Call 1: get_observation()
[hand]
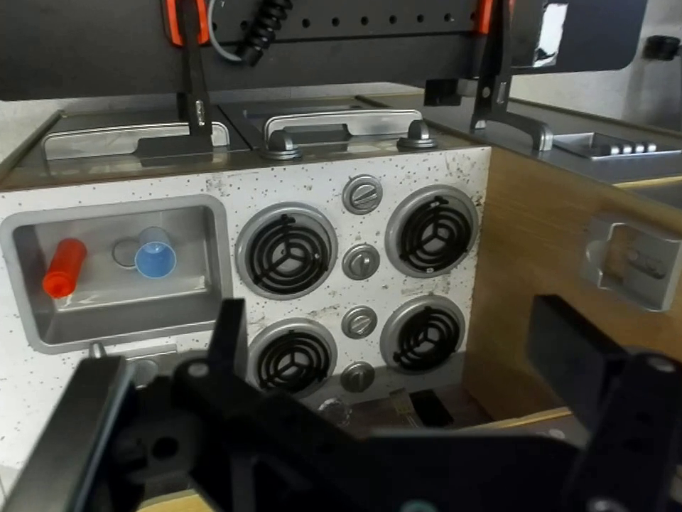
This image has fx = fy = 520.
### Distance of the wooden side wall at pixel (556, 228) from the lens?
59 centimetres.

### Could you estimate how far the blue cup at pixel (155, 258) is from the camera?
60 centimetres.

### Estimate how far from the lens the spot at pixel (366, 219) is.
66 centimetres.

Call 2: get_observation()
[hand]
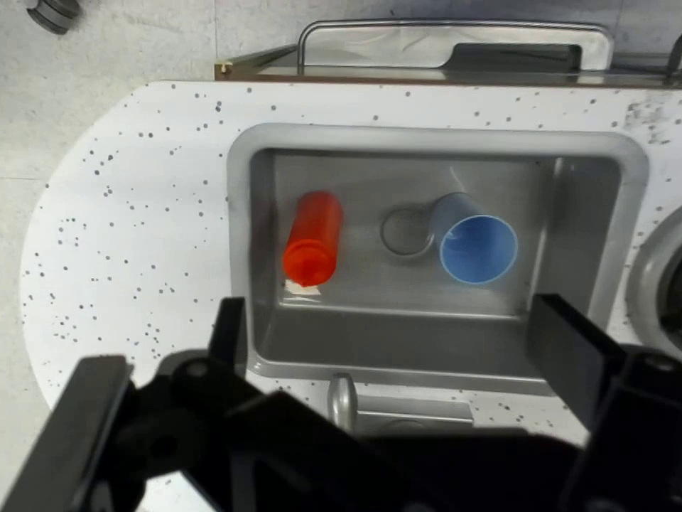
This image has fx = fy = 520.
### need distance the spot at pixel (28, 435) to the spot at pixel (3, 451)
9 centimetres.

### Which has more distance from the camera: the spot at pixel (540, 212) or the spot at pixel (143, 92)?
The spot at pixel (540, 212).

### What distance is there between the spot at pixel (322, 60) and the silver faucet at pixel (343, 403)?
27 centimetres.

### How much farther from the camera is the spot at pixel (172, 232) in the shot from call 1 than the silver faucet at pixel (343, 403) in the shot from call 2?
34 centimetres.

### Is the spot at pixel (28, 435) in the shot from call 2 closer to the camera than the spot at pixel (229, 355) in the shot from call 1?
No.

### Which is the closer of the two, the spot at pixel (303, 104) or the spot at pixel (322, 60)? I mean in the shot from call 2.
The spot at pixel (303, 104).

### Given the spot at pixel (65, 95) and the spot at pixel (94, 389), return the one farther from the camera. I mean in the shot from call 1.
The spot at pixel (65, 95).

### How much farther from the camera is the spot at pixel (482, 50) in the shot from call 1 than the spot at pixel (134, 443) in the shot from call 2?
37 centimetres.

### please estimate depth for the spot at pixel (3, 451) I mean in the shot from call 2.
116 centimetres.

